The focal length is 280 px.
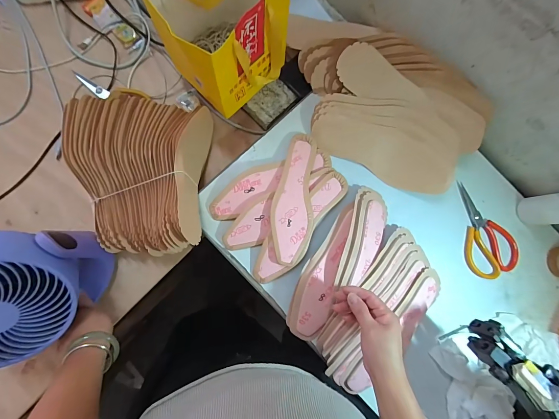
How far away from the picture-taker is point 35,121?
57.8 centimetres

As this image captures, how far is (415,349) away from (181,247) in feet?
1.576

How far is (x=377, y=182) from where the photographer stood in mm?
564

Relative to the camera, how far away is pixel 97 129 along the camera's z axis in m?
0.488

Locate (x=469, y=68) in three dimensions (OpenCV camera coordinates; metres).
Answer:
(0.332, -0.247, 0.498)

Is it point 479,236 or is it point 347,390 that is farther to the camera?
point 479,236

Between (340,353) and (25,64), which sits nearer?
(340,353)

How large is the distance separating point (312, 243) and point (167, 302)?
89.3 centimetres

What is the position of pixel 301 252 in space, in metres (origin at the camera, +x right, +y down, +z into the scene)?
(0.040, 0.077, 0.515)

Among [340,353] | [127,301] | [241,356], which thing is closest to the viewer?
[241,356]

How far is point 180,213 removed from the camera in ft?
1.426

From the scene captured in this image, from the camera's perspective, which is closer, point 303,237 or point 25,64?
point 303,237

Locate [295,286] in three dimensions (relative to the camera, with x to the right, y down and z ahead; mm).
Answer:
(28, 141, 520)

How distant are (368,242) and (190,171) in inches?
13.58

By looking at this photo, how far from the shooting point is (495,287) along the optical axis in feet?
1.853

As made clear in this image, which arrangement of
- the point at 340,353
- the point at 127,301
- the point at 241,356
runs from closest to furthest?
1. the point at 241,356
2. the point at 340,353
3. the point at 127,301

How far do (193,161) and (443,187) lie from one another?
47.8 centimetres

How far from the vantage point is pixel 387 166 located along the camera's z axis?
572 mm

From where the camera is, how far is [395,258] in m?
0.518

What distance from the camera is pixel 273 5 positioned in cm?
41.5

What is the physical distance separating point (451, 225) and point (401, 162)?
0.165 metres

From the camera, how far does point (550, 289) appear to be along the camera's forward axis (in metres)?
0.576

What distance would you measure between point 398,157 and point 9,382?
838 millimetres
